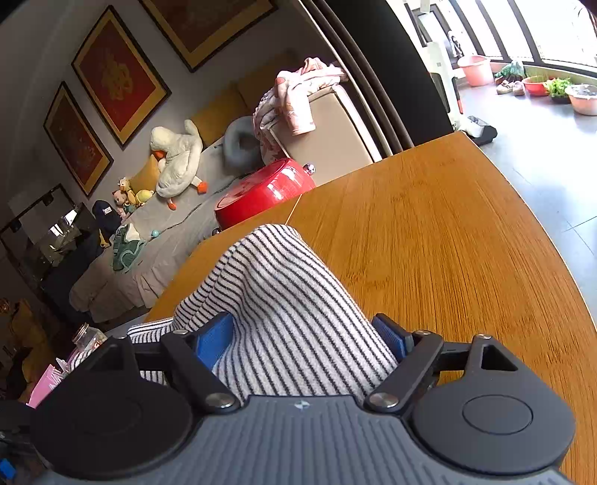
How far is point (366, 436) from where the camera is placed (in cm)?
4.6

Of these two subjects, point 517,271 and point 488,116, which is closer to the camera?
point 517,271

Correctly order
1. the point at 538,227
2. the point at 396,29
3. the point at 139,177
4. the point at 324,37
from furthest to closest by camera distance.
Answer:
the point at 139,177 > the point at 396,29 > the point at 324,37 > the point at 538,227

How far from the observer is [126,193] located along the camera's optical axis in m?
2.077

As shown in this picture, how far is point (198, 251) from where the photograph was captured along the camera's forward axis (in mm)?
543

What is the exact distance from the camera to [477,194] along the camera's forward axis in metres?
0.203

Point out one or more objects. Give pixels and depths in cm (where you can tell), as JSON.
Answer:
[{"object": "red round container", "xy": [261, 190], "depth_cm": 57.2}, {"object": "striped garment", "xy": [284, 306]}]

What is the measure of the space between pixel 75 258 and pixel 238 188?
2.566m

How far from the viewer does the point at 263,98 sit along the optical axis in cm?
82.1

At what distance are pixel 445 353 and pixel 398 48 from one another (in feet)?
4.358

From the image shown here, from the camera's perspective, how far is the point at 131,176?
6.546ft

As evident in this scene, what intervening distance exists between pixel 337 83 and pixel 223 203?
555 millimetres

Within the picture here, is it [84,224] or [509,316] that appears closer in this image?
[509,316]

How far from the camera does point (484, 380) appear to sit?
57 mm

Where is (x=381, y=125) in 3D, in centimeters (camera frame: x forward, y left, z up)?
(90.2, -28.6, 46.1)

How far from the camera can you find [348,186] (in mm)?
368

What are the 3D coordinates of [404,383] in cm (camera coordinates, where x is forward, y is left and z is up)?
(6.2, -2.6, -3.3)

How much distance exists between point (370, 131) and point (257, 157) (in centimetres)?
67.3
